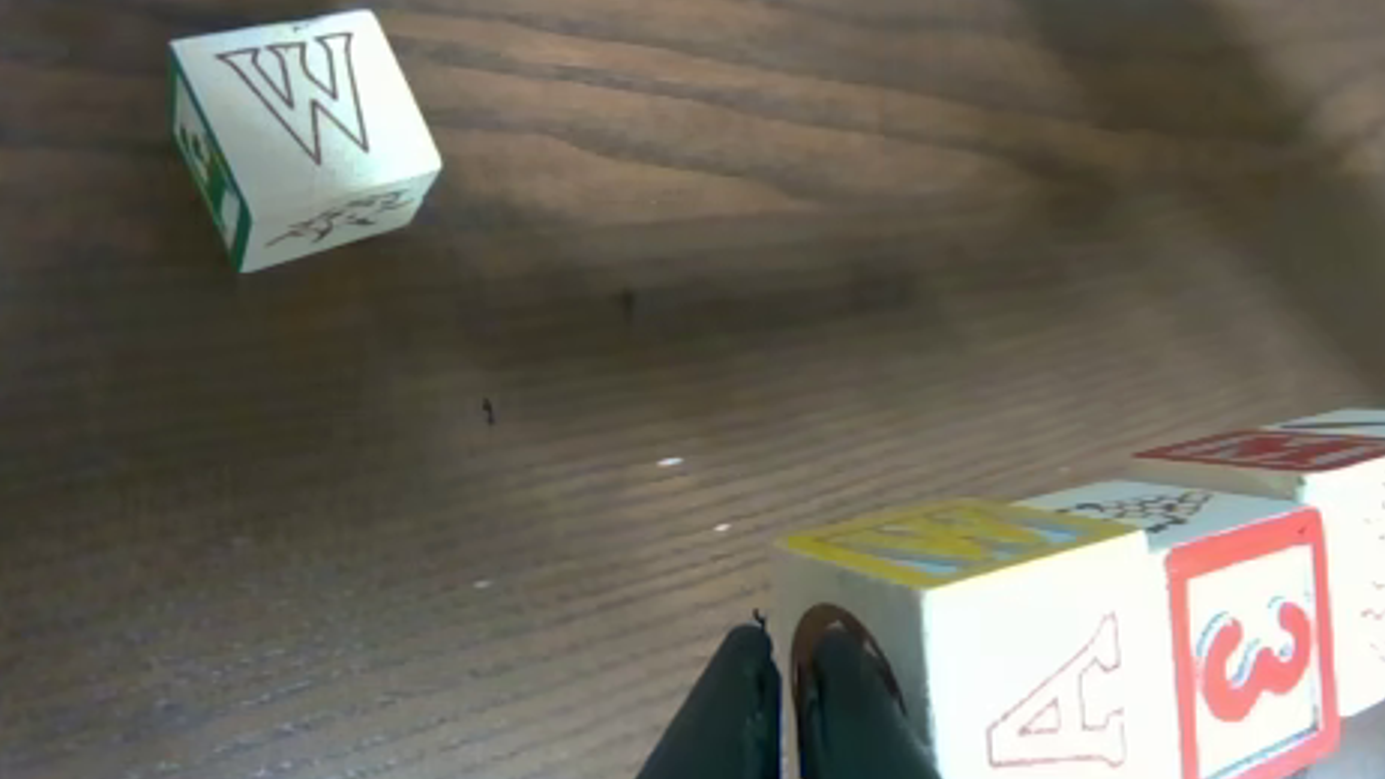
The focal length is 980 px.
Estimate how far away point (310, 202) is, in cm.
14.9
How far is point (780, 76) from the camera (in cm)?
24.2
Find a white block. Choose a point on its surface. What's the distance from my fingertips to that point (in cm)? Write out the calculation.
Where the fingertips would meet: at (785, 680), depth ≈ 9.5 cm
White block: at (304, 142), depth ≈ 14.8 cm
Ahead = object depth - fingertip depth = 14.8 - 9.5 = 5.3 cm
Right of the fingertips ≈ -7.4 cm
Down from the fingertips ≈ -6.3 cm
Straight-line distance = √(ahead² + right² + down²) = √(5.3² + (-7.4)² + (-6.3)²) = 11.1 cm
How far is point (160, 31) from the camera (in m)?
0.168
